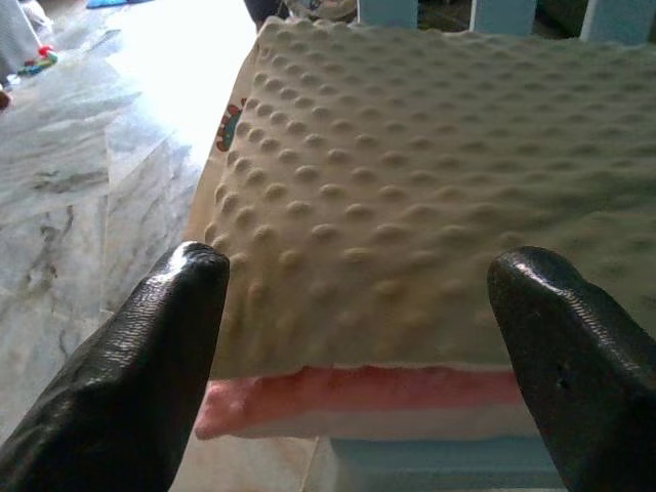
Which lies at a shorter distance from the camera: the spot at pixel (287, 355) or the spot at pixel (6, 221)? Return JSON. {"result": "spot at pixel (287, 355)"}
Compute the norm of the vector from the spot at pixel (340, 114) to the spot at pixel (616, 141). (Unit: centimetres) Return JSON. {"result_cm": 13.8}
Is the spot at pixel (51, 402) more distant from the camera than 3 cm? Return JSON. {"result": true}
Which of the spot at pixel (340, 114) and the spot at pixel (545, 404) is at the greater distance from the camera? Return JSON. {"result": "spot at pixel (340, 114)"}
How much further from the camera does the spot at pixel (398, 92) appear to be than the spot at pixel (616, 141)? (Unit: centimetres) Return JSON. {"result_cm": 3.8}
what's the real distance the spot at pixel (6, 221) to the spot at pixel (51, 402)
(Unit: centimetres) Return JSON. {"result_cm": 106.7}
